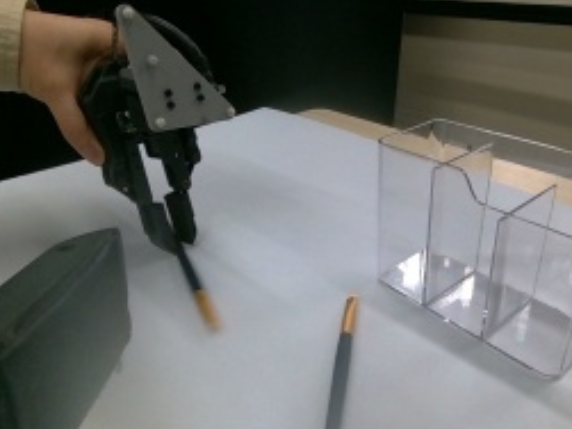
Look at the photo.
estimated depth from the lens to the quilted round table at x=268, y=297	No quilted round table in this image
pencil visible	Yes
